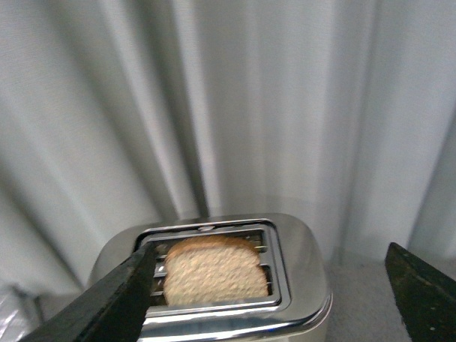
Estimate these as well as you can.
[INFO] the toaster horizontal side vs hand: Right
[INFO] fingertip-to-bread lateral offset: 33 mm left
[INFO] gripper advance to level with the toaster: 141 mm
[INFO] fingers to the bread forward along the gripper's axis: 148 mm
